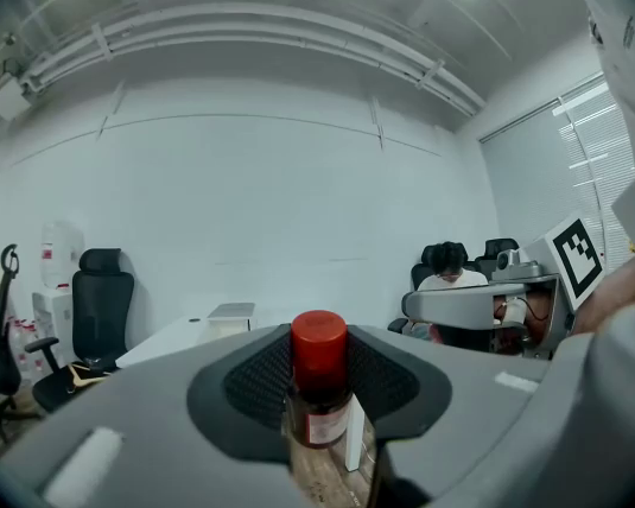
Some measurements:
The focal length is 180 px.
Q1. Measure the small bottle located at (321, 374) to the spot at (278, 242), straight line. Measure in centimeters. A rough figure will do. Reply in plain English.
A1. The direct distance between the small bottle located at (321, 374) and the spot at (278, 242) works out to 105 centimeters.

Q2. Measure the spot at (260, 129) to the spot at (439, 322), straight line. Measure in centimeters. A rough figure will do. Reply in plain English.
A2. The direct distance between the spot at (260, 129) and the spot at (439, 322) works out to 146 centimeters.

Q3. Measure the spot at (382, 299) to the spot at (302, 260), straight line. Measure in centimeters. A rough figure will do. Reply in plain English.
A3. The direct distance between the spot at (382, 299) and the spot at (302, 260) works out to 70 centimeters.

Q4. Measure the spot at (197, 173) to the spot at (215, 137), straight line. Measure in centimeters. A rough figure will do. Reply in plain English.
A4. The direct distance between the spot at (197, 173) and the spot at (215, 137) works out to 30 centimeters.

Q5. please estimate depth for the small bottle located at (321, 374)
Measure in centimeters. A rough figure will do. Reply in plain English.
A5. The range from the camera to the small bottle located at (321, 374) is 10 centimeters.

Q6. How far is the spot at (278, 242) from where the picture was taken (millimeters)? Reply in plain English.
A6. The camera is separated from the spot at (278, 242) by 1108 millimeters.

